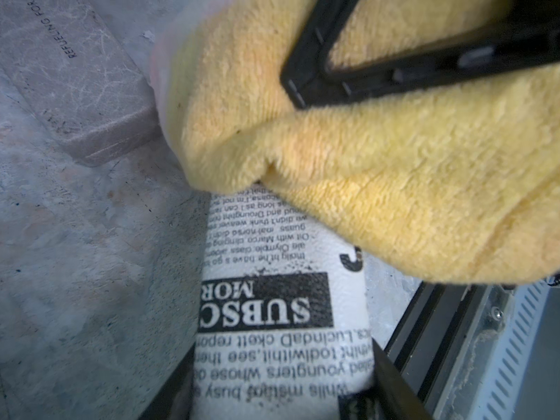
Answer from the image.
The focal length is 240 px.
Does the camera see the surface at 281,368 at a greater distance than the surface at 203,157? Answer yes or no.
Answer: no
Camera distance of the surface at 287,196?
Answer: 73 millimetres
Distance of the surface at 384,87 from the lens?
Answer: 64 millimetres
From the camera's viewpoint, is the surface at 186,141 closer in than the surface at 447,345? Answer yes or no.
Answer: yes
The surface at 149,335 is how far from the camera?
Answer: 152 millimetres
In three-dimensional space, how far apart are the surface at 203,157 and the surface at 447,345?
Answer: 249 millimetres
